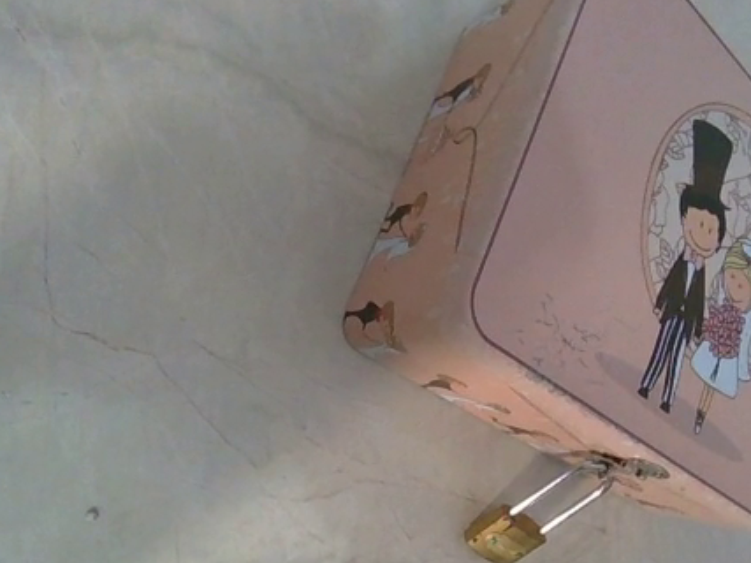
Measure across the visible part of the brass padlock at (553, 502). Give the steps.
Actual size ≈ 7.4 cm
Endpoints: (477, 552), (610, 466)
Size in pixels = sqrt((610 - 477)^2 + (552 - 466)^2) = 158 px
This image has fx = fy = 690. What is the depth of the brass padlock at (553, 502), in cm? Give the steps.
Distance = focal length * actual size / size in pixels = 690 * 7.4 / 158 = 32.3 cm
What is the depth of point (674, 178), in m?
0.276
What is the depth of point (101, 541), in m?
0.246
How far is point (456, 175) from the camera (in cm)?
26.5
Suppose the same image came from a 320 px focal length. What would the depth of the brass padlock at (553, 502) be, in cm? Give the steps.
Distance = focal length * actual size / size in pixels = 320 * 7.4 / 158 = 15.0 cm
